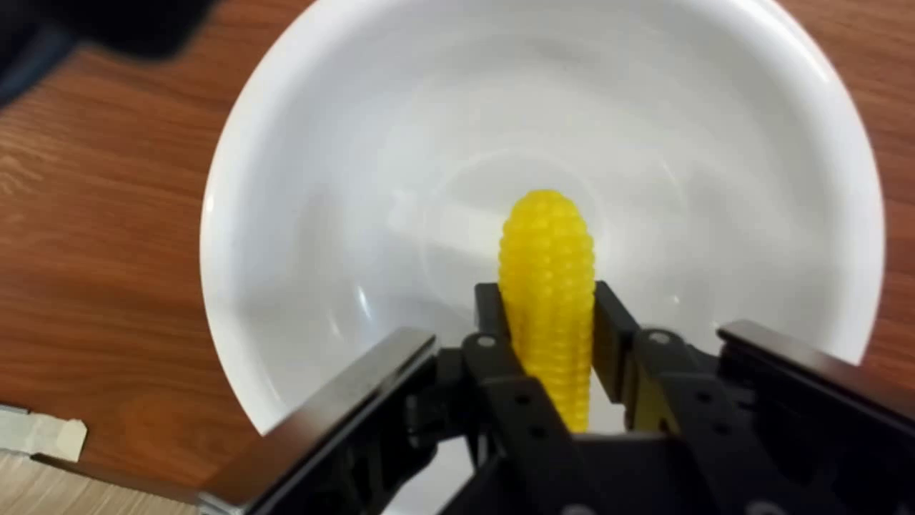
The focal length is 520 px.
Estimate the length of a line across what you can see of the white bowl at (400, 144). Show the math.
True span ≈ 20.8 cm
Opposite edges: (201, 228), (870, 146)
Span in pixels = sqrt((870 - 201)^2 + (228 - 146)^2) = 674 px
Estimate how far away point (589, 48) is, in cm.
19.5
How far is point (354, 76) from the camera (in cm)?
17.8
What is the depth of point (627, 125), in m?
0.213
